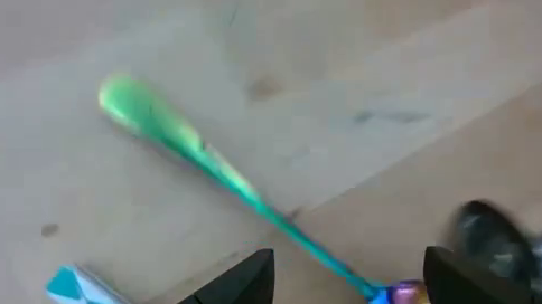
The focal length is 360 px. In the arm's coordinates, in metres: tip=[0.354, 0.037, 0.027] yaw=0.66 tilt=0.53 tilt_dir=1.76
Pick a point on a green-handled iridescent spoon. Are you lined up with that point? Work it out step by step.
Green-handled iridescent spoon: pixel (254, 198)
Spot straight below the gripper: (319, 254)
Gap right in the image: about -0.025 m
Gap up in the image: about 0.022 m
Image right, in the arm's axes = (cos(yaw), sin(yaw)) = (cos(0.66), sin(0.66)) = (0.790, 0.613)
Image up, in the arm's axes = (-sin(yaw), cos(yaw)) = (-0.613, 0.790)
Move = gap right * image right + gap up * image up = -0.025 * (0.790, 0.613) + 0.022 * (-0.613, 0.790) = (-0.033, 0.002) m
Target = tip + move = (0.354, 0.037) + (-0.033, 0.002) = (0.321, 0.039) m
Distance to move = sqrt((-0.033)^2 + 0.002^2) = 0.033 m
Lined up (within 0.02 m)? 0.033 >= 0.02, so no
